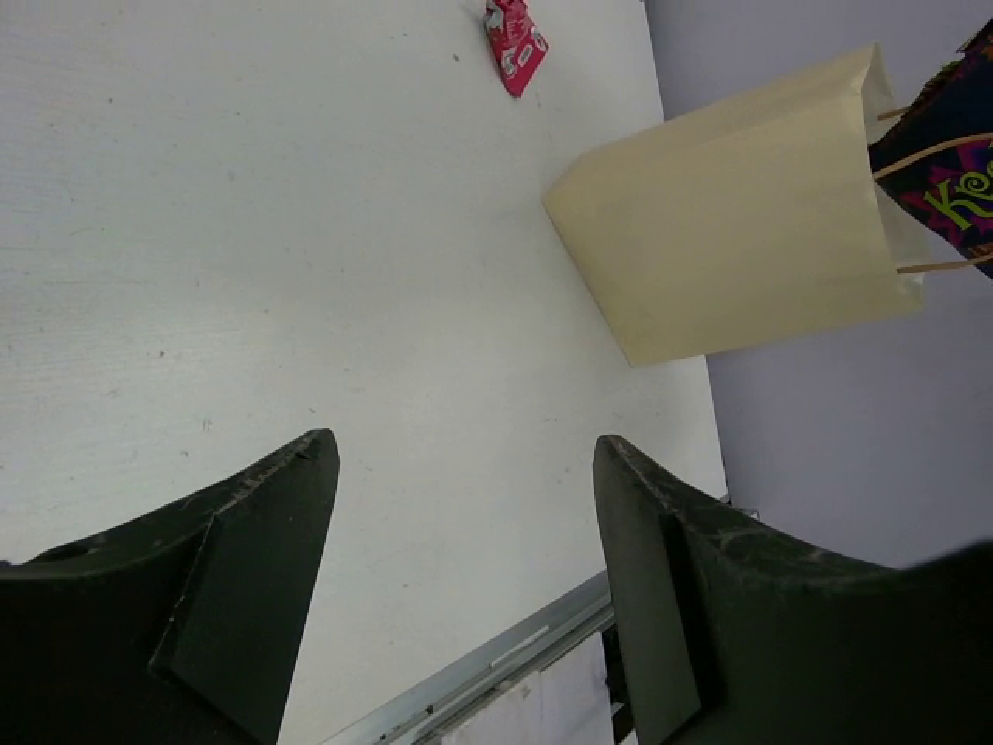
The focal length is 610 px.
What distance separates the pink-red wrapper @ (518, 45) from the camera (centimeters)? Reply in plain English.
The distance from the camera to the pink-red wrapper @ (518, 45) is 56.7 cm.
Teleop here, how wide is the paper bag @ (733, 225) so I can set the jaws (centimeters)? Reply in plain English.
The real width of the paper bag @ (733, 225) is roughly 25.9 cm.
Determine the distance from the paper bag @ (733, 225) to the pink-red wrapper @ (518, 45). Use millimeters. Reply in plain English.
distance from the paper bag @ (733, 225) to the pink-red wrapper @ (518, 45) is roughly 266 mm
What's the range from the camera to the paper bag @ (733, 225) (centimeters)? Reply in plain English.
The depth of the paper bag @ (733, 225) is 48.3 cm.
